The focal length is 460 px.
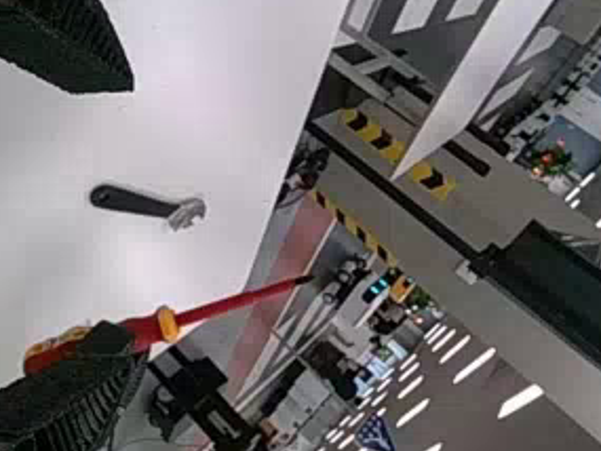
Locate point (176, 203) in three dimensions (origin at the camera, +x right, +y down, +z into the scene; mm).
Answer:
(-152, -27, 559)

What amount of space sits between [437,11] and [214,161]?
268.1cm

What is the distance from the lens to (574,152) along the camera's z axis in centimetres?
1155.2

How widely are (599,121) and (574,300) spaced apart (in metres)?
11.833

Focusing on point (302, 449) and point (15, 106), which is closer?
point (15, 106)

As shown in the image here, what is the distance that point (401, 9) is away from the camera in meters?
2.413

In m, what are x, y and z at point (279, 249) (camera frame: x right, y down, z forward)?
(-0.183, 0.212, 4.003)

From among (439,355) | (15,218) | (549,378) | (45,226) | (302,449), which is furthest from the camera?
(302,449)

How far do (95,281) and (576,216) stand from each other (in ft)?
9.563

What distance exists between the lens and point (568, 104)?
11.508 meters

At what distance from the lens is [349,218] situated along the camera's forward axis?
3050 mm

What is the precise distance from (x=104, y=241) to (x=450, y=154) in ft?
8.028

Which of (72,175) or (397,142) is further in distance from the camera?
(397,142)

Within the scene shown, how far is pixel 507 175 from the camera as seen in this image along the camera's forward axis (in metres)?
2.764

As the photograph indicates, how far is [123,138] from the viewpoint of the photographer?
16.41 inches

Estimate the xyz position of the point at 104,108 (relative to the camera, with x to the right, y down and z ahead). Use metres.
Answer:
(-0.162, -0.097, 0.376)

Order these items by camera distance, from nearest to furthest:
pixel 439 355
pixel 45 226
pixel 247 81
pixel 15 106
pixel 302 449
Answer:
pixel 15 106 < pixel 45 226 < pixel 247 81 < pixel 439 355 < pixel 302 449

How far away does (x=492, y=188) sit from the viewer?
2647 millimetres

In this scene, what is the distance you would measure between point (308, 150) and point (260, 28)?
7.546 ft

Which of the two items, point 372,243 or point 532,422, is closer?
point 372,243

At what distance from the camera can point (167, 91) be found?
0.420m

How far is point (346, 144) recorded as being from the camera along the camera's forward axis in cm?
281.1

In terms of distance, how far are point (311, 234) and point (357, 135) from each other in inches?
69.09
